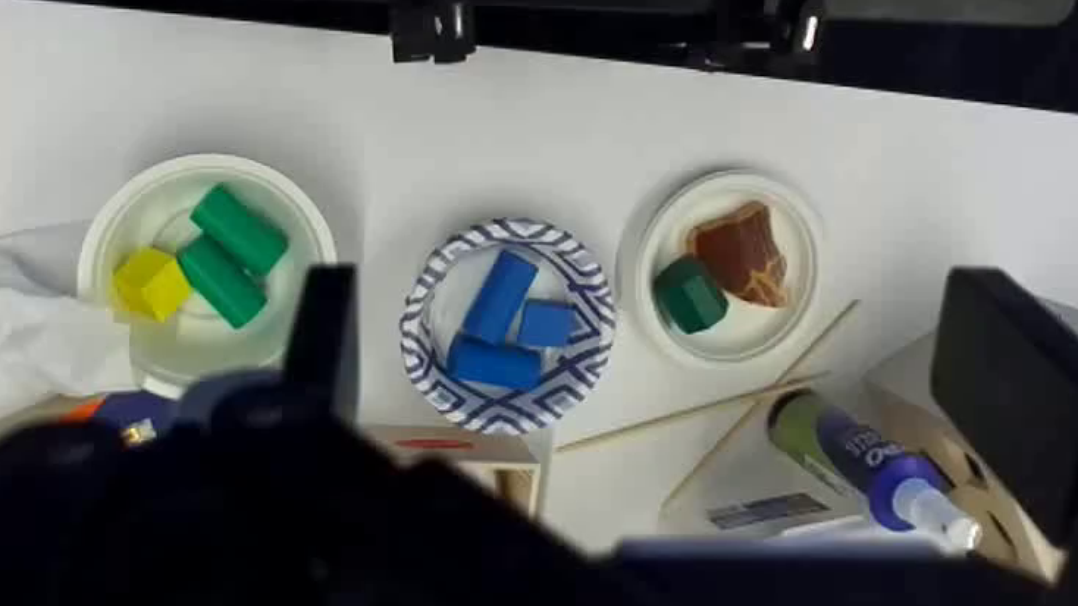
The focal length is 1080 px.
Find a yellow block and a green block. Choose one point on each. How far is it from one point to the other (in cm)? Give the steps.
Yellow block: pixel (150, 282), depth: about 66.9 cm
Green block: pixel (692, 301), depth: about 75.3 cm
Offset in the image plane: about 35.7 cm
Depth offset = 75.3 - 66.9 = 8.4 cm
Straight-line distance = sqrt(offset in the image plane^2 + depth offset^2) = sqrt(35.7^2 + 8.4^2) = 36.7 cm
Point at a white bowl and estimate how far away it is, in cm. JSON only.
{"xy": [182, 348], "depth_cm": 69.6}
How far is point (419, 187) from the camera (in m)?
0.742
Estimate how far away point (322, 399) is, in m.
0.121
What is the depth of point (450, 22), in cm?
57.1
